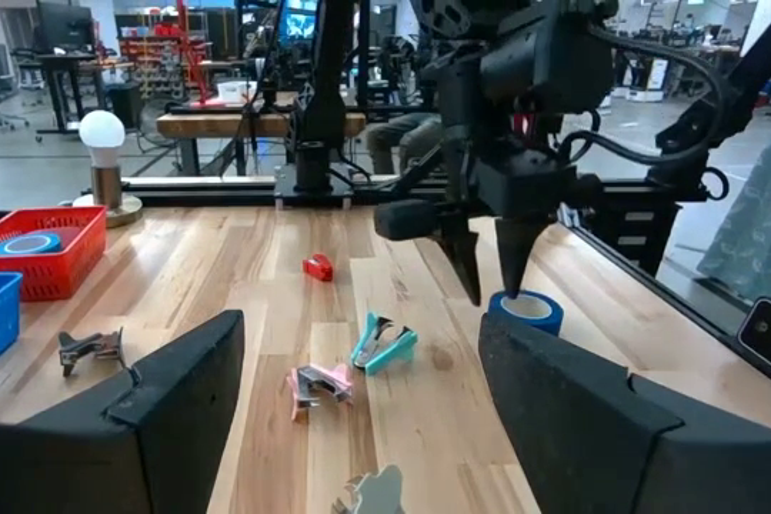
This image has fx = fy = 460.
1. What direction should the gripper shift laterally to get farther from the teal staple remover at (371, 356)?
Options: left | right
left
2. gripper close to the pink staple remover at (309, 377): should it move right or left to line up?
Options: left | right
left
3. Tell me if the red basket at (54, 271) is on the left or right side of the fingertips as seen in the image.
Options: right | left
left
